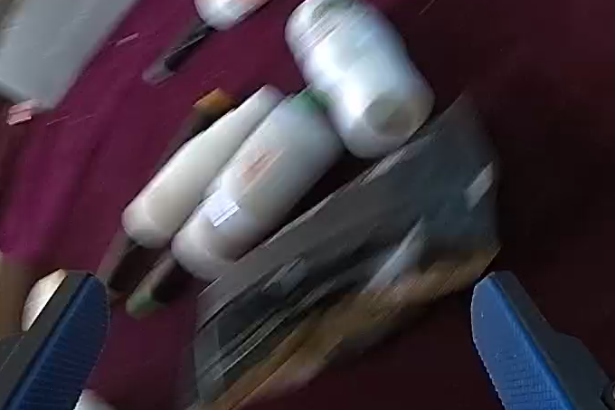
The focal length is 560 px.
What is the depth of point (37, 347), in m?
0.08
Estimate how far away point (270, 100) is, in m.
0.27
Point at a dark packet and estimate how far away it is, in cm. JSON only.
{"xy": [360, 265], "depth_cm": 16.1}
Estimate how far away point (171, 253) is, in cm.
26.7
